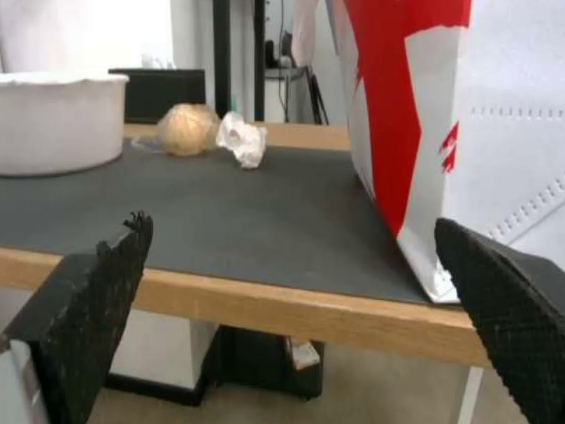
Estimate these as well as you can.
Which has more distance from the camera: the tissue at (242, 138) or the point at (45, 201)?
Looks like the tissue at (242, 138).

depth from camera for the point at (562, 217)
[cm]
About 20.6 centimeters from the camera.

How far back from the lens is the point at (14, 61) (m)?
About 1.001 meters from the camera.

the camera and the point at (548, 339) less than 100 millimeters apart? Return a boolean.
true

